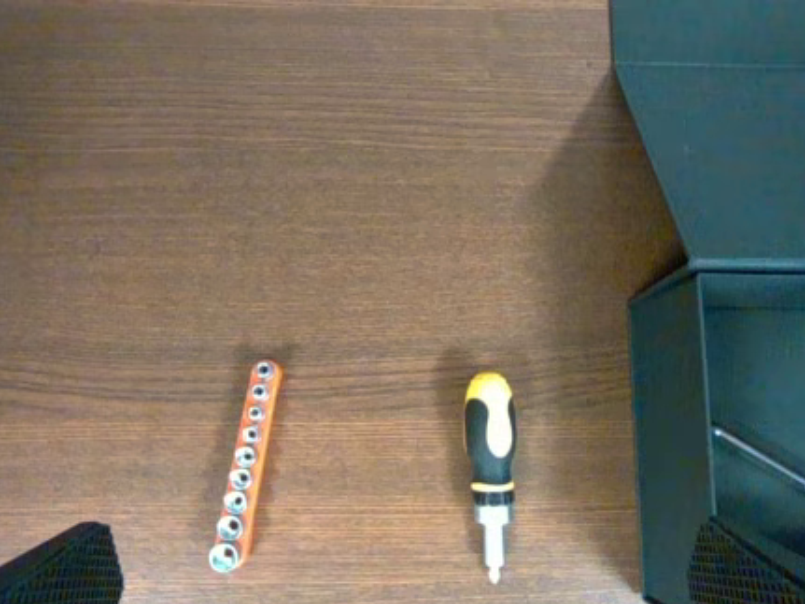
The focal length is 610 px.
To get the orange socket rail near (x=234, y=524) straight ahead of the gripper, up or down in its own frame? down
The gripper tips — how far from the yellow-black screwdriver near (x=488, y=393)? 25.5 centimeters
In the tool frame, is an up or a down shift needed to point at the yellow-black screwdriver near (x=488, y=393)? down
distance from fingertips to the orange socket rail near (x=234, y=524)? 27.8 centimeters
